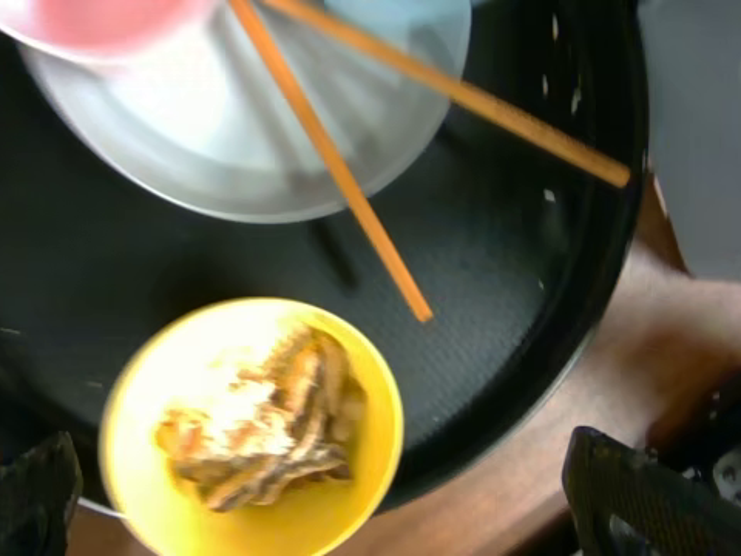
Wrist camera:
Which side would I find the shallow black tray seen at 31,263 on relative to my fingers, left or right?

To reach the shallow black tray, the hand has to go left.

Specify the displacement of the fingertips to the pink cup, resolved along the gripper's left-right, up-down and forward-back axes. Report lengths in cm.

The fingertips will meet the pink cup after a gripper-frame move of 6.2 cm left, 7.3 cm up and 7.8 cm forward.

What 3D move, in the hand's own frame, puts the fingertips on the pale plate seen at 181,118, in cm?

The fingertips will meet the pale plate after a gripper-frame move of 6.3 cm left, 3.9 cm up and 15.7 cm forward.

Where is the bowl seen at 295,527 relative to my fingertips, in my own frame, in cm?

In the tool frame, the bowl seen at 295,527 is offset from the fingertips by 1.2 cm left, 12.4 cm down and 8.0 cm forward.

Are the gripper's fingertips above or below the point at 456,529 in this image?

In the image, the gripper's fingertips are above the point at 456,529.

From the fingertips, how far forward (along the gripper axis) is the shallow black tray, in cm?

The shallow black tray lies ahead of the gripper tips, along the gripper axis, by 12.7 cm.

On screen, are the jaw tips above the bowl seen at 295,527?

Yes.

